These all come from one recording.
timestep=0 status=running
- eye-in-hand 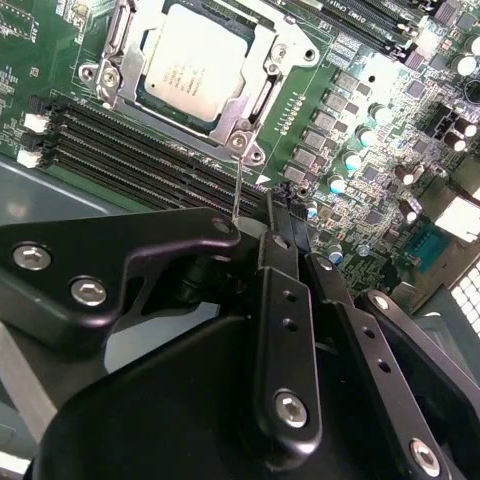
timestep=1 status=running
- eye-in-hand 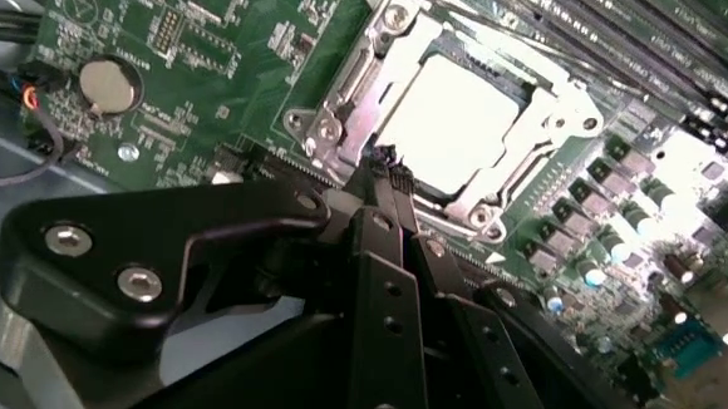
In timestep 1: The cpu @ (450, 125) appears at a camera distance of 0.18m.
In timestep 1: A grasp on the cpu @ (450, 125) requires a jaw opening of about 0.04m.
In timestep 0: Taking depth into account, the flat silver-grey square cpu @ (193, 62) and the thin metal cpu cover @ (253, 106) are 0.03m apart.
